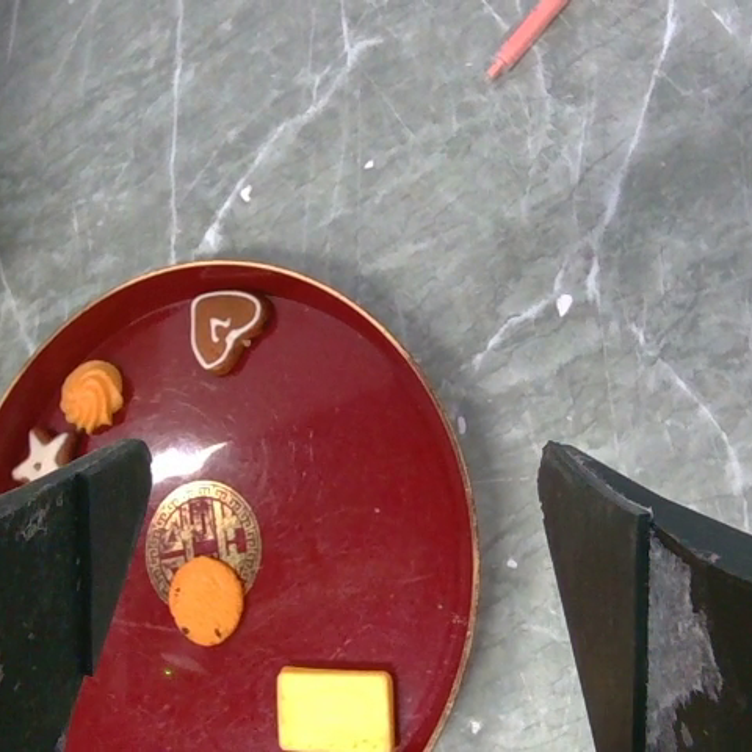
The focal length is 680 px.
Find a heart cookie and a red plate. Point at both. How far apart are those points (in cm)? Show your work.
Heart cookie: pixel (231, 314), depth: about 36.9 cm
Red plate: pixel (309, 439), depth: about 35.0 cm
Offset across the image: about 7.9 cm
Depth offset = 36.9 - 35.0 = 1.9 cm
Straight-line distance = sqrt(offset across the image^2 + depth offset^2) = sqrt(7.9^2 + 1.9^2) = 8.1 cm
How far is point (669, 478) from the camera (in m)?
0.294
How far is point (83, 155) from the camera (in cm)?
44.9
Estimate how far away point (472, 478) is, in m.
0.322
